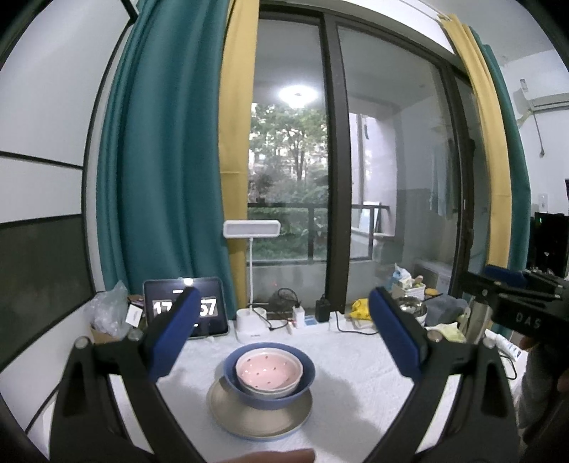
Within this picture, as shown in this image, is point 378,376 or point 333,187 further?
point 333,187

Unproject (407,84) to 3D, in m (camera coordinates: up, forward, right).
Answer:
(0.766, 0.815, 0.653)

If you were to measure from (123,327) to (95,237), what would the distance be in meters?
0.283

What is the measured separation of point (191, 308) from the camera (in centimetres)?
9.9

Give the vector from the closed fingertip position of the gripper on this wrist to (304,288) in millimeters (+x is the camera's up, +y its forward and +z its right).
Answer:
(-200, 730, 89)

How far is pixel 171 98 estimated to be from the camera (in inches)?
19.57

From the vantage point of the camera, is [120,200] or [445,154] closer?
[120,200]

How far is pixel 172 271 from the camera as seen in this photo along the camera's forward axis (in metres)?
0.604

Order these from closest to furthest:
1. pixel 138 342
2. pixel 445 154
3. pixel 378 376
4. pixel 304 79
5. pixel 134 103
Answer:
pixel 138 342 → pixel 378 376 → pixel 134 103 → pixel 304 79 → pixel 445 154

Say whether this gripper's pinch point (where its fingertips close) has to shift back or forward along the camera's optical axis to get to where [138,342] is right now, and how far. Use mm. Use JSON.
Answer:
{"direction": "back", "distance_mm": 66}

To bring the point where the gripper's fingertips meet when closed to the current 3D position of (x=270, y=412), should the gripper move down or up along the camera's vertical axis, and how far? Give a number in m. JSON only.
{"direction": "down", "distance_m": 0.322}

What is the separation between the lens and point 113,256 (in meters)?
0.532

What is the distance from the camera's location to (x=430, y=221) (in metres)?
0.933

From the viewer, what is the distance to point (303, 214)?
2.670 ft

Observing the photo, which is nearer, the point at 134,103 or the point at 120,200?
the point at 134,103

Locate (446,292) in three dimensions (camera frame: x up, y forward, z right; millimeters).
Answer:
(-398, 1056, 1040)

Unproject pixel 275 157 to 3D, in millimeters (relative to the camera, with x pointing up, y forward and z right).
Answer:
(263, 759, -25)

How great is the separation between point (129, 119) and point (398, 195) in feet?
3.481

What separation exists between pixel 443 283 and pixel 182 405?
4.575ft

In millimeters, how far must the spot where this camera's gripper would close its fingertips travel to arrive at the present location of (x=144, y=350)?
87

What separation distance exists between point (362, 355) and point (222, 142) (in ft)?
2.316

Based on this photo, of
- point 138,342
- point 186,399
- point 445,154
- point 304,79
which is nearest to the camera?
point 138,342

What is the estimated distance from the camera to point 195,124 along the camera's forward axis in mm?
523

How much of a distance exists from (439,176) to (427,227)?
0.938ft

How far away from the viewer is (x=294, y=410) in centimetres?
31.1

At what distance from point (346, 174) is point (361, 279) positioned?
436mm

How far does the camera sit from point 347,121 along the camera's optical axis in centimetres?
73.6
